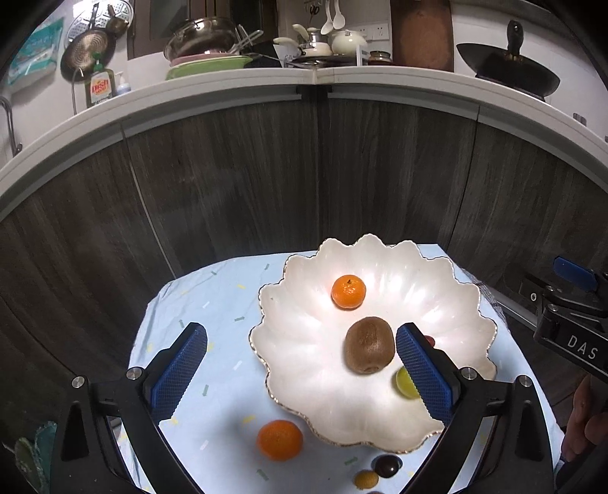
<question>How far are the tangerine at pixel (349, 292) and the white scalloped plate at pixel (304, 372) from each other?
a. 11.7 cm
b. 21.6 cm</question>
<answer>a. 11.7 cm</answer>
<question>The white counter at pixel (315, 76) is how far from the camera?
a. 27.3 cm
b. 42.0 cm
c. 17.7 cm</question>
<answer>b. 42.0 cm</answer>
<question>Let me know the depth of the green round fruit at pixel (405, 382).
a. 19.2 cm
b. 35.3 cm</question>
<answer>a. 19.2 cm</answer>
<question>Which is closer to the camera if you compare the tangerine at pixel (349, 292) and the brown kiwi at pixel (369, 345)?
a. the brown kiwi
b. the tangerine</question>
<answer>a. the brown kiwi</answer>
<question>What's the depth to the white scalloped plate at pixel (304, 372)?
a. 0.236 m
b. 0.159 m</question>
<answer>a. 0.236 m</answer>
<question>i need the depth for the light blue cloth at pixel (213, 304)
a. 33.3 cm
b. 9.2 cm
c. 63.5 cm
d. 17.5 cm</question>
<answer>a. 33.3 cm</answer>
